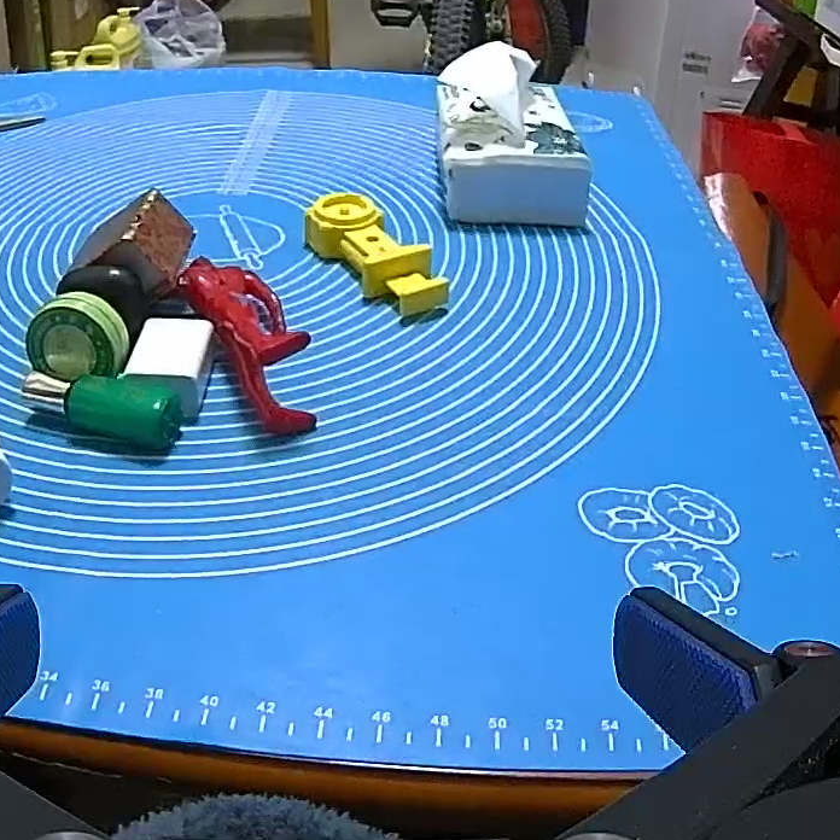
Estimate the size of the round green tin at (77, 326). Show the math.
Real size ≈ 4.2 cm
Edge pixels: (77, 292), (77, 379)
Size in pixels = 379 - 292 = 87 px
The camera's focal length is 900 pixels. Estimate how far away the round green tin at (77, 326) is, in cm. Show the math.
Depth = focal length × real size / size in pixels = 900 × 4.2 / 87 = 43.4 cm
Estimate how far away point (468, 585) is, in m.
0.34
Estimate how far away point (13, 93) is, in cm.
80.5
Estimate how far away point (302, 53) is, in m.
2.35
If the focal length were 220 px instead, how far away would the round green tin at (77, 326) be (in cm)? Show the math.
Depth = focal length × real size / size in pixels = 220 × 4.2 / 87 = 10.6 cm
